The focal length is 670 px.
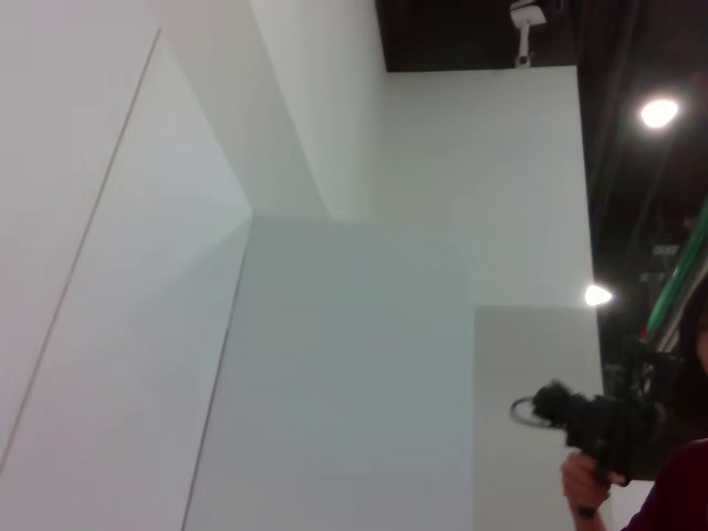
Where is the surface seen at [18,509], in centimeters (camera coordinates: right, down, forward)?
(-28.6, 21.0, 59.1)

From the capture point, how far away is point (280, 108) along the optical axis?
1.38 m

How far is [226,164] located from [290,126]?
39.9 centimetres

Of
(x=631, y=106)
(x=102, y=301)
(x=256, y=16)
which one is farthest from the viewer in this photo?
(x=631, y=106)

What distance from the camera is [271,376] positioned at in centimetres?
102.2

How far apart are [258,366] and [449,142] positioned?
1.69 meters

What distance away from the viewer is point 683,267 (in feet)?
13.41

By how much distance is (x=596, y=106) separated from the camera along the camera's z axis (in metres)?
3.67

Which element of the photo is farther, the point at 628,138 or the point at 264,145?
the point at 628,138

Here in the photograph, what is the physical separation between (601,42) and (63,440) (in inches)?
129.90

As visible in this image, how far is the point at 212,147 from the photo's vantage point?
1023 millimetres

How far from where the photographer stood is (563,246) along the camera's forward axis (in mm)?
2189

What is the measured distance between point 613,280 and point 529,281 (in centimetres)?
342.4

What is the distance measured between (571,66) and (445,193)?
763mm

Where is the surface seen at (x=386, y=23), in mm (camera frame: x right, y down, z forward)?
(156, -962, 2660)

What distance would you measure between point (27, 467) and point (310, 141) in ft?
3.72

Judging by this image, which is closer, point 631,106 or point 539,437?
point 539,437

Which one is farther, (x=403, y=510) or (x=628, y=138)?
(x=628, y=138)

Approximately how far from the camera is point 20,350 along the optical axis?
0.59 m

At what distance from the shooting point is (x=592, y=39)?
10.840 feet

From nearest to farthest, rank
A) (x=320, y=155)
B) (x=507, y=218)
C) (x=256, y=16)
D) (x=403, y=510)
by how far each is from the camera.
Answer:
(x=403, y=510) → (x=256, y=16) → (x=320, y=155) → (x=507, y=218)

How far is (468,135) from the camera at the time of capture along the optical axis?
2.52 m

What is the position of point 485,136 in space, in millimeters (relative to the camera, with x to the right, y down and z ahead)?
(511, -489, 2499)
